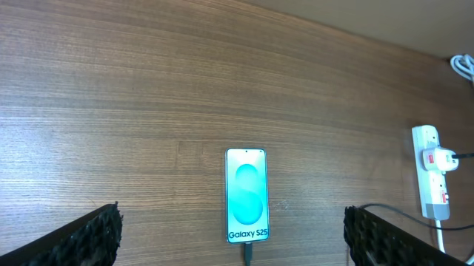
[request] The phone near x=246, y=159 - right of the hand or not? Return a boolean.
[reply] True
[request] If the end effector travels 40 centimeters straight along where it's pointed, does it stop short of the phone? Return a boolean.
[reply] False
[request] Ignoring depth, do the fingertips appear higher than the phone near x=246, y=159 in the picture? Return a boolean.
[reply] False
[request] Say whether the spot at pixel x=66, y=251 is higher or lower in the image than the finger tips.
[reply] Lower
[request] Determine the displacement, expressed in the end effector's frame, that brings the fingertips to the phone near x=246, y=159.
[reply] Right: 1.4 centimeters / down: 14.0 centimeters / forward: 26.4 centimeters
